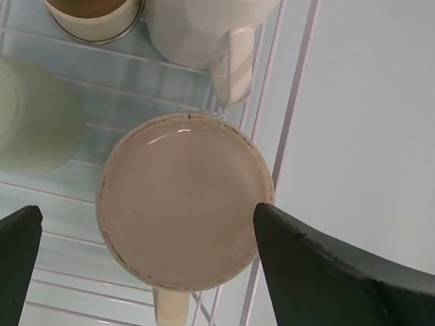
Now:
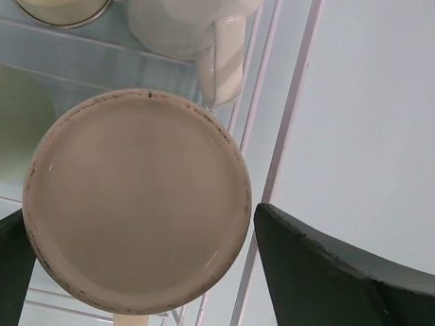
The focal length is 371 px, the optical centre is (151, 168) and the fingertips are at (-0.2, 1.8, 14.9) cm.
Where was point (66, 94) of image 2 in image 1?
[94, 99]
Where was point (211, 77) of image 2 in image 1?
[225, 80]
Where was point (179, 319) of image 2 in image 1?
[199, 300]
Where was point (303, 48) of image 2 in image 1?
[302, 51]
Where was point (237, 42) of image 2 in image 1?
[247, 48]
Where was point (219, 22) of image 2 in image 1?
[232, 32]
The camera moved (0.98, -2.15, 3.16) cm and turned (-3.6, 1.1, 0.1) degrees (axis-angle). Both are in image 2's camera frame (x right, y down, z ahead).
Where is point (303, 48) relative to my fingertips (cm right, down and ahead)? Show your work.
In image 1: (302, 51)
Lens distortion: small
With the camera's turn undone = (302, 51) rotated by (3.6, -1.1, -0.1) degrees = (297, 26)
Shift in y = 26 - 48 = -22 px
Pixels from centre = 26 - 168 = -142 px
Depth = (focal length * move down - pixels from centre * move ahead) / shift = (371 * (-2.15) - (-142) * 3.16) / (-22) = (-797.65 - (-448.72)) / (-22) = -348.93 / (-22) = 15.9 cm
Right of the camera = (x - centre x) * depth / focal length = (303 - 151) * 15.9 / 371 = 6.5 cm
Down from the camera = (y - centre y) * depth / focal length = (48 - 168) * 15.9 / 371 = -5.1 cm
Offset = (right, down, depth) - fingertips = (6.5, -5.1, 15.9) - (-0.2, 1.8, 14.9) = (6.7, -6.9, 1.0) cm
Would closing now pinch that exact spot? no
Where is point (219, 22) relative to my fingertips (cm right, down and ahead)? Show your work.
In image 1: (232, 32)
Lens distortion: small
With the camera's turn undone = (232, 32) rotated by (3.6, -1.1, -0.1) degrees = (226, 5)
Shift in y = 5 - 22 = -17 px
Pixels from centre = 5 - 168 = -163 px
Depth = (focal length * move down - pixels from centre * move ahead) / shift = (371 * (-2.15) - (-163) * 3.16) / (-17) = (-797.65 - (-515.08)) / (-17) = -282.57 / (-17) = 16.6 cm
Right of the camera = (x - centre x) * depth / focal length = (219 - 151) * 16.6 / 371 = 3.0 cm
Down from the camera = (y - centre y) * depth / focal length = (22 - 168) * 16.6 / 371 = -6.5 cm
Offset = (right, down, depth) - fingertips = (3.0, -6.5, 16.6) - (-0.2, 1.8, 14.9) = (3.2, -8.3, 1.7) cm
Would closing now pinch that exact spot? no
